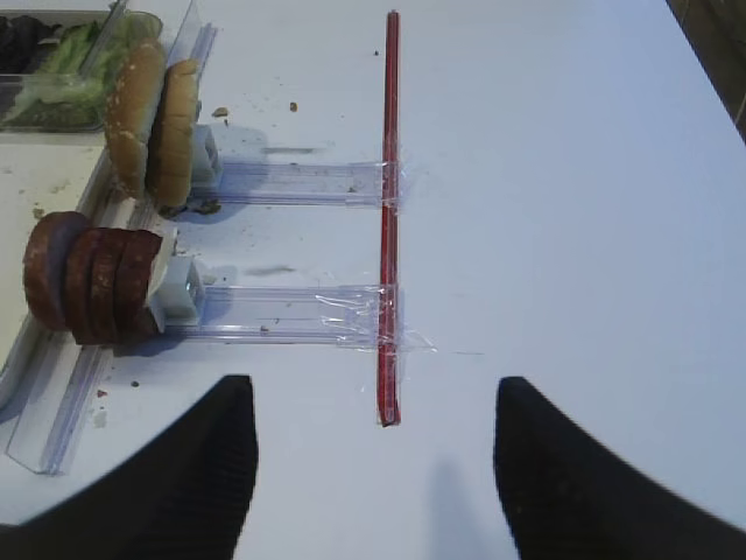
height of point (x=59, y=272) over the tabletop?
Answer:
It's 63 mm up.
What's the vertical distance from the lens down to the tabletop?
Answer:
The camera is at 291 mm.
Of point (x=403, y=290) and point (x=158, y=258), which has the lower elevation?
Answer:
It's point (x=403, y=290).
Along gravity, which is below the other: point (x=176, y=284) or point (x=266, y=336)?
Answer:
Point (x=266, y=336) is lower.
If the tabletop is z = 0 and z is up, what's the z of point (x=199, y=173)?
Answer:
Its height is 21 mm.
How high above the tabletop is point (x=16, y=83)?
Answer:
Its height is 34 mm.
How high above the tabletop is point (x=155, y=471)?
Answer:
Its height is 209 mm.
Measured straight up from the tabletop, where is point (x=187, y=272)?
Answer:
Its height is 41 mm.
